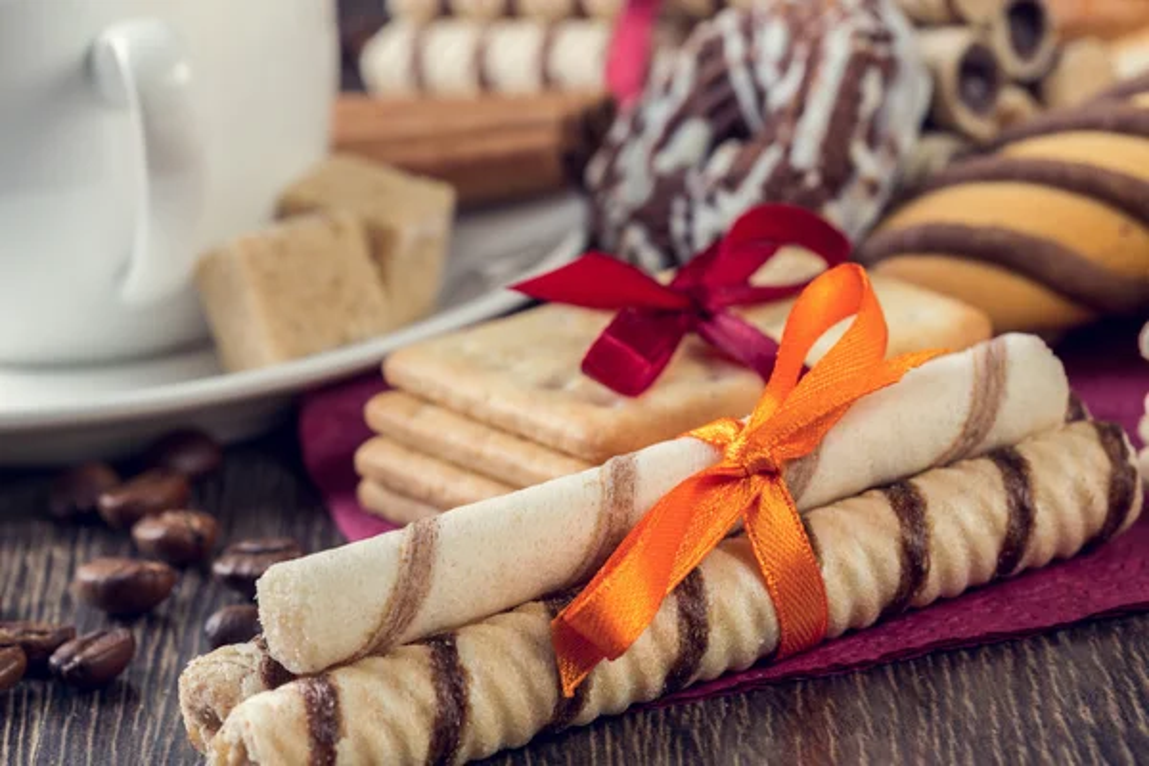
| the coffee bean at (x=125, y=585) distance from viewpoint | 0.33 m |
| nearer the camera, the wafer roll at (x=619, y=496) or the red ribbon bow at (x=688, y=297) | the wafer roll |
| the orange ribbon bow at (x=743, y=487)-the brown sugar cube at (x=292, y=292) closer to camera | the orange ribbon bow |
